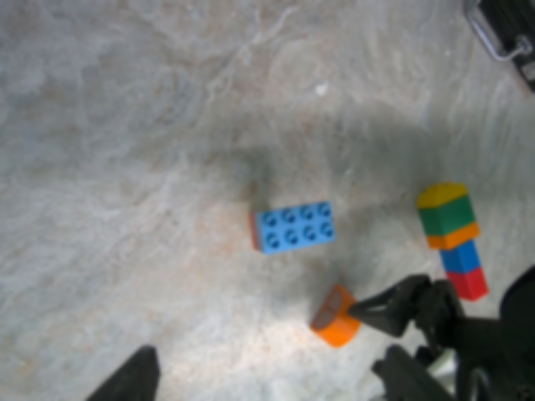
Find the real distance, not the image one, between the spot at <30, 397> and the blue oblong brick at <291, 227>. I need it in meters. 0.294 m
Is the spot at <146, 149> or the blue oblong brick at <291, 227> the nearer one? the blue oblong brick at <291, 227>
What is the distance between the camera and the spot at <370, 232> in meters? 0.370 m
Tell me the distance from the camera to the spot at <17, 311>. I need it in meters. 0.258 m
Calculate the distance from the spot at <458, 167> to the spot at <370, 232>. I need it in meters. 0.194 m
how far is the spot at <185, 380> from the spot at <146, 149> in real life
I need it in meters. 0.244 m
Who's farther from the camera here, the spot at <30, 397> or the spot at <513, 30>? the spot at <513, 30>
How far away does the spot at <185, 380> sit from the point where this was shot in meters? 0.291 m
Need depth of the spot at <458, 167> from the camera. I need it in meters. 0.424 m
